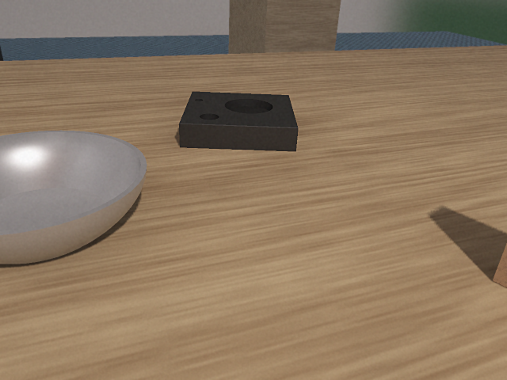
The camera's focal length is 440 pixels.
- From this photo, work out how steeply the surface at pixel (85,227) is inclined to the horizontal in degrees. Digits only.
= 70
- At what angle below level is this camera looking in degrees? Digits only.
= 28
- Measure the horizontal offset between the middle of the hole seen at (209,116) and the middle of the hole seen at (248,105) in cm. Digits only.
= 4.4
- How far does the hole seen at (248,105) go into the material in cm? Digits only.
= 0.7
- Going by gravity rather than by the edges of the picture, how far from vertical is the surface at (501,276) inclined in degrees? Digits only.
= 0
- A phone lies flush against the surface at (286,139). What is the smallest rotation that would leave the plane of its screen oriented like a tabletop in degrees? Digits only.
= 90
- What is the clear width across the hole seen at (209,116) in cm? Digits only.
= 1.5
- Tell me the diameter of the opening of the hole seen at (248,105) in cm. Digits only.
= 4.1
